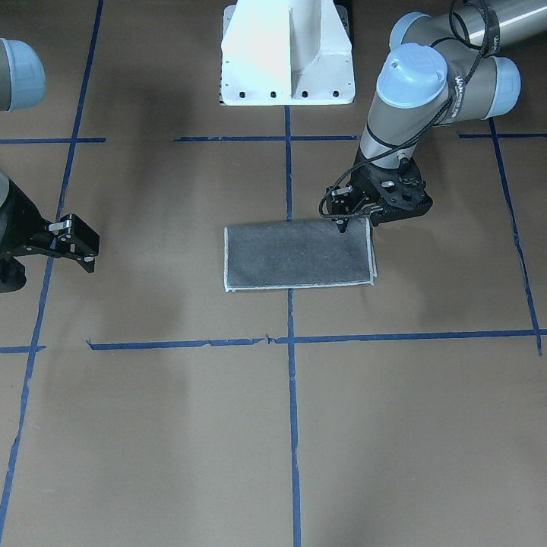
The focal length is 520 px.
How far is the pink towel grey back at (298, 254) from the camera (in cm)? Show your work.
Real span ≈ 25.0 cm
Edge pixels: (224, 258), (372, 251)
Span in the image = √((372 − 224)² + (258 − 251)²) = 148 px
Distance = focal length × real span / span in the image = 520 × 25.0 / 148 = 87.8 cm
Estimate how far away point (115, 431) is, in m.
0.77
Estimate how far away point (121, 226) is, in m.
0.90
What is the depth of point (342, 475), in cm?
75.3
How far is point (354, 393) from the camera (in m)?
0.81
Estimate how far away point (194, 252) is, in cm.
88.8
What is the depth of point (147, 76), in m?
1.04
